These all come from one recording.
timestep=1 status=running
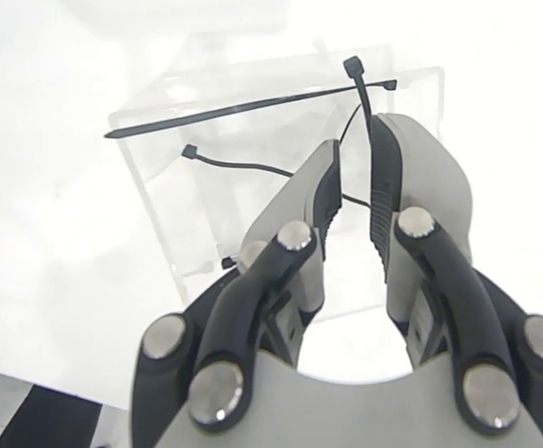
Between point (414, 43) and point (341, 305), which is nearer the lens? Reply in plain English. Going with point (414, 43).
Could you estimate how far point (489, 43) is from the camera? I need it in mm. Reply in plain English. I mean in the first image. 122 millimetres or so.
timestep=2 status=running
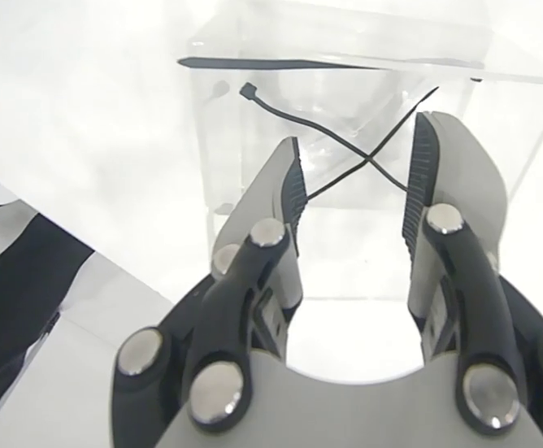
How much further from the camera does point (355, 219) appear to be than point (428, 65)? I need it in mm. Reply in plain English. The gap is 60 millimetres.
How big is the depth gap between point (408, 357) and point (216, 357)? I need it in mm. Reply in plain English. That's about 187 millimetres.
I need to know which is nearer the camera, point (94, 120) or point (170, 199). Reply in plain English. Point (94, 120) is closer.
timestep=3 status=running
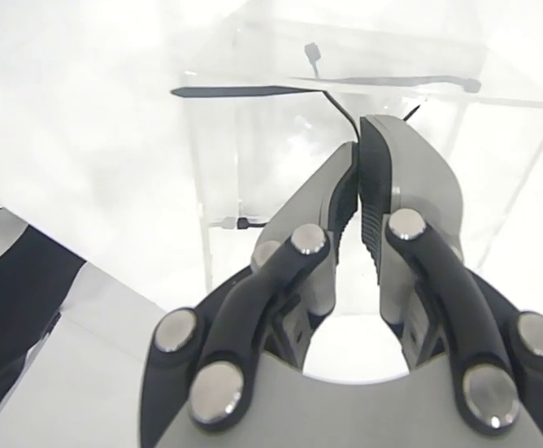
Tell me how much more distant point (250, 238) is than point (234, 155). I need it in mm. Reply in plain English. Around 34 millimetres deeper.
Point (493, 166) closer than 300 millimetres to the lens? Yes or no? Yes.
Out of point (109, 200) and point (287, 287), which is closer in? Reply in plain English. That's point (287, 287).
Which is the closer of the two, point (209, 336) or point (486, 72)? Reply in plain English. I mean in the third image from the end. Point (209, 336) is closer.
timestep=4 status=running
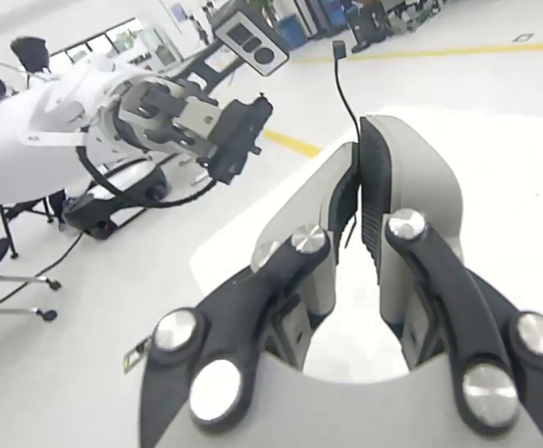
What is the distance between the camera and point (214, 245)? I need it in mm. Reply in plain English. Roughly 795 millimetres from the viewpoint.
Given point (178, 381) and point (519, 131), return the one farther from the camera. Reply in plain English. Point (519, 131) lies farther out.
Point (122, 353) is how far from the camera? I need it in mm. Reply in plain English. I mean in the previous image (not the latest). Around 1641 millimetres.
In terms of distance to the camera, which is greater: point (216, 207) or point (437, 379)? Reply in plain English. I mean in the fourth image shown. Point (216, 207) is further.
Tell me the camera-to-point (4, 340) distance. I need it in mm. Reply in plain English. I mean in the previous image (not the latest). 747 millimetres, roughly.
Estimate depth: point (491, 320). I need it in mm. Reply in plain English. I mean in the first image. Roughly 67 millimetres from the viewpoint.
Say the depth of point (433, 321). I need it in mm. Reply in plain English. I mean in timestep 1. The camera is 76 millimetres from point (433, 321).
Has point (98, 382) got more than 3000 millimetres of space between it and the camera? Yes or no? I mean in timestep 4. No.
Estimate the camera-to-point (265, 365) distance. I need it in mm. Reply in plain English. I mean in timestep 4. 74 millimetres or so.
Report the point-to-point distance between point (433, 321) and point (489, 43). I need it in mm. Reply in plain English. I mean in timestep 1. My estimate is 117 millimetres.
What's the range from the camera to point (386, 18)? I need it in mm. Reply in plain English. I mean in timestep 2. Roughly 102 millimetres.
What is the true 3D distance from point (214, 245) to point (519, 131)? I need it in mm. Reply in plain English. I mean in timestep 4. 612 millimetres or so.
